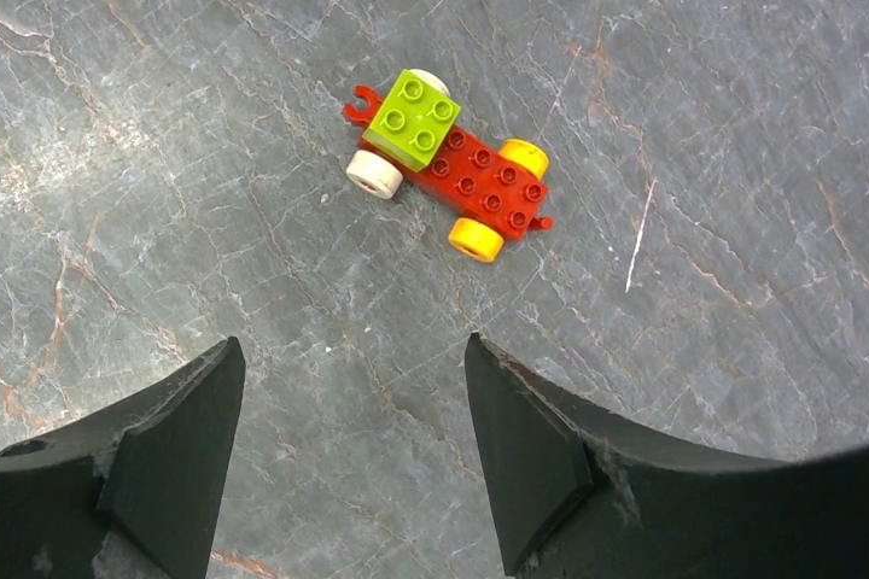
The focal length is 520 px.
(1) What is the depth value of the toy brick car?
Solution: 26 cm.
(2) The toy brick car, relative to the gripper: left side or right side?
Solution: The toy brick car? right.
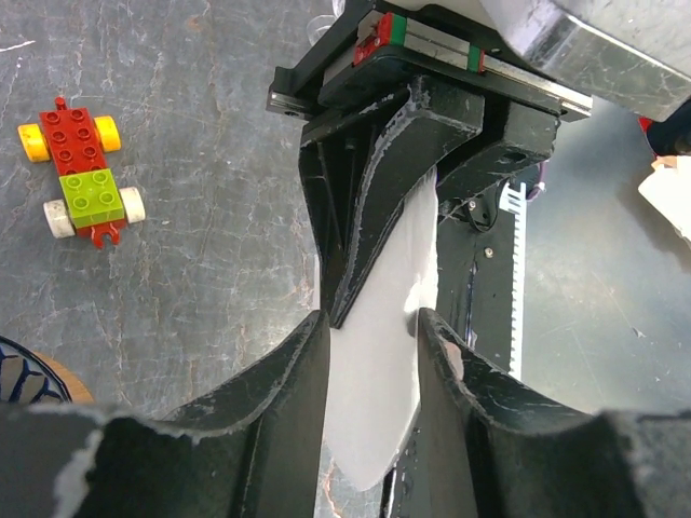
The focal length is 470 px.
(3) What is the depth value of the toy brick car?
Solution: 34 cm.
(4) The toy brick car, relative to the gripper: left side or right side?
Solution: The toy brick car? left.
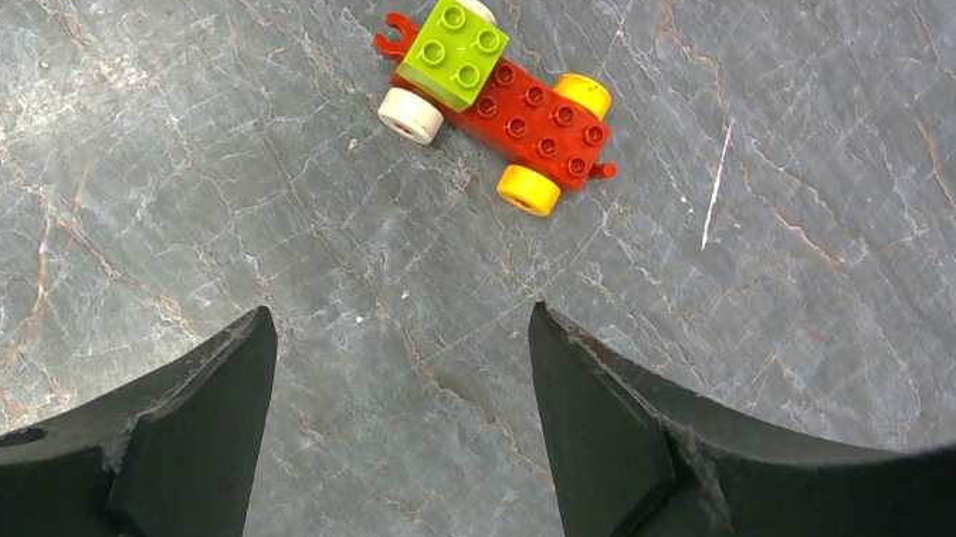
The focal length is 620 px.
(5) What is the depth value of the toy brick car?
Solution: 27 cm.
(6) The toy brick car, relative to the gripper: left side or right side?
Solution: The toy brick car? right.
